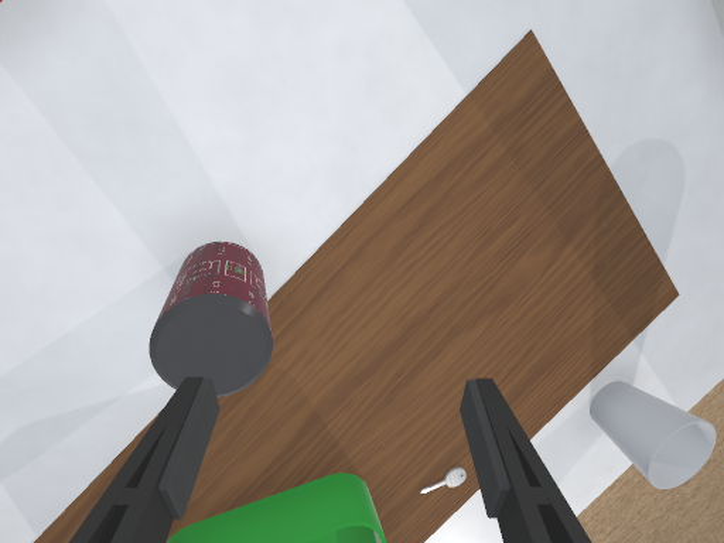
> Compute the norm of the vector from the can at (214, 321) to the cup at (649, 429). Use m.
Estimated: 0.471 meters.
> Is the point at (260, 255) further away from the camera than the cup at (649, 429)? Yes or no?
no
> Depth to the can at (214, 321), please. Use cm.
Roughly 21.9 centimeters from the viewpoint.
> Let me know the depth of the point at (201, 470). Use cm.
Roughly 38.8 centimeters from the viewpoint.
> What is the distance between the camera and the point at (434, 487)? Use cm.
Looks like 48.0 centimeters.
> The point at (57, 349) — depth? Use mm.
It's about 318 millimeters away.
